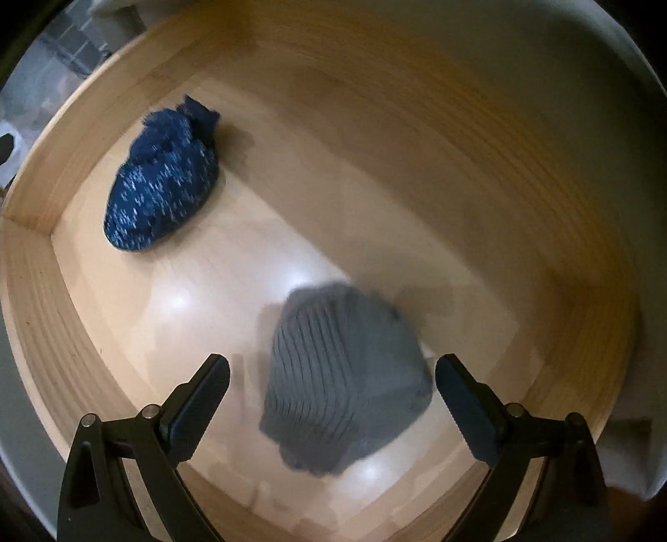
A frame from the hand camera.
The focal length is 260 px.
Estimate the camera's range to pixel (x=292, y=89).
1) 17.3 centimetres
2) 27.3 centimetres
1)
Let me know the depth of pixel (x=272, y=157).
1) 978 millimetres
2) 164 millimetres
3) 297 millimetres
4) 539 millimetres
2)
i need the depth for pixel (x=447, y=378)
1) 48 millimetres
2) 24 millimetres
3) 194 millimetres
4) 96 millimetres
4)
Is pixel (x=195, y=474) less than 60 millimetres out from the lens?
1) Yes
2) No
2)
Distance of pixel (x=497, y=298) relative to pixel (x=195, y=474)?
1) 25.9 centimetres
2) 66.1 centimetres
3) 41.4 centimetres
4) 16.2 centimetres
1)
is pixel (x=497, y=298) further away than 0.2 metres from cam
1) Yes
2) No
2)
